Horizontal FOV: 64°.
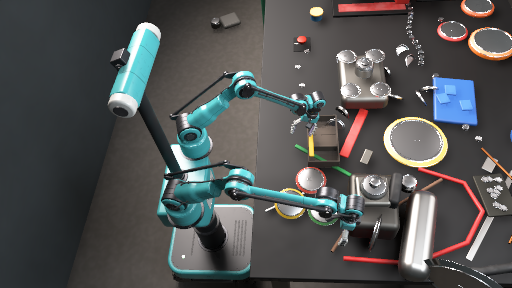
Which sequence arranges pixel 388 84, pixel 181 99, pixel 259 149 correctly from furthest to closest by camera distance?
pixel 181 99 → pixel 388 84 → pixel 259 149

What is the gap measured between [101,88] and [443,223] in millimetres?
2661

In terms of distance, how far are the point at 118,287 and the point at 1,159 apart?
1128mm

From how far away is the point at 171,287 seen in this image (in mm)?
2724

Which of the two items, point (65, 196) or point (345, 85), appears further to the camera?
point (65, 196)

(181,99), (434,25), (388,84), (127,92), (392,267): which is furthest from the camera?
(181,99)

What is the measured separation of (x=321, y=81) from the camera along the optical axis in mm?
2480

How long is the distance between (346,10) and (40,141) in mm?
2135

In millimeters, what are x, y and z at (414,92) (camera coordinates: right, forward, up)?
(910, 2368, 296)

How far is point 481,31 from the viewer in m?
2.517

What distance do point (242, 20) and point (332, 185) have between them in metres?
2.580

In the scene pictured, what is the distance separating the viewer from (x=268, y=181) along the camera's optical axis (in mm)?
2133

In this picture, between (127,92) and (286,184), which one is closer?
(127,92)

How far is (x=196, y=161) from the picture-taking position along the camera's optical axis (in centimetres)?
203.7

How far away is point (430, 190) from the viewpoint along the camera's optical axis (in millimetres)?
2022

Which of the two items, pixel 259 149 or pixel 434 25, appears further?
pixel 434 25

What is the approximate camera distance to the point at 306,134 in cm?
227.5

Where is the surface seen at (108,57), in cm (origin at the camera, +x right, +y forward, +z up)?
(-123.1, 344.3, 72.2)

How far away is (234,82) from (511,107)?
155.9cm

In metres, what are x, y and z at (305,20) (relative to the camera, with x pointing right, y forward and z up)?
(0.336, 2.797, 0.837)

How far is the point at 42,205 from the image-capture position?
254.0 centimetres

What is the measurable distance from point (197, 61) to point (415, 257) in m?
2.780

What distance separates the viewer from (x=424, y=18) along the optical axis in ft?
8.862
